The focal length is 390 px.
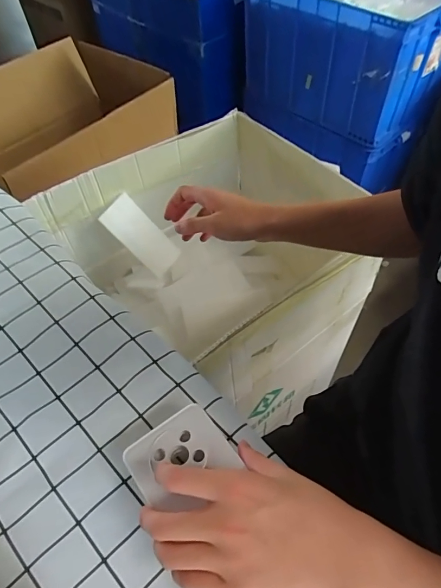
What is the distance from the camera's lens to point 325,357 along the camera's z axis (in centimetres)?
82.5

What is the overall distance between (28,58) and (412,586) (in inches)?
52.41

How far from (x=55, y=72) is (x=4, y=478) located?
1.158m

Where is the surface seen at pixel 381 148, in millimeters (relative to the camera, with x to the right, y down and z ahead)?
(521, -465, 1262)

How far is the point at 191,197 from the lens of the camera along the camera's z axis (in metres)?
0.499

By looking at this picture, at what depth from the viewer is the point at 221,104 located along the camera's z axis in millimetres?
1549

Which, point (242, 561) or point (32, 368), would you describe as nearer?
point (242, 561)

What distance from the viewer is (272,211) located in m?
0.449

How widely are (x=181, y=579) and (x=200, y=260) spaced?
0.586m

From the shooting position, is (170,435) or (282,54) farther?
(282,54)

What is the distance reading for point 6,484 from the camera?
0.361 m

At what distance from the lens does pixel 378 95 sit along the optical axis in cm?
112.2

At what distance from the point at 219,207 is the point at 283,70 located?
3.397ft

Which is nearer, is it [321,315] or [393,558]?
[393,558]

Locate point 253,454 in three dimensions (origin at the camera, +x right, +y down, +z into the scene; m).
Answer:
(0.028, 0.136, 0.322)

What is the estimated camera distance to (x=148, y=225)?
29.98 inches

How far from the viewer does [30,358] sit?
0.439 m

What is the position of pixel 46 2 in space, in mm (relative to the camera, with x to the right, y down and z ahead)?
(-776, -1309, 1936)

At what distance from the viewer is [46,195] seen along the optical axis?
0.647 metres

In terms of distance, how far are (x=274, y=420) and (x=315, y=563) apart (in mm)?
663

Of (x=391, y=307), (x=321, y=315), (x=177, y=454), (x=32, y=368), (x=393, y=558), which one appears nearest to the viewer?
(x=393, y=558)

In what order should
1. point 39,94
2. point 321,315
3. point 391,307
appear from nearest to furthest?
point 321,315 < point 391,307 < point 39,94

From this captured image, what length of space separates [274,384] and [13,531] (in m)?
0.468
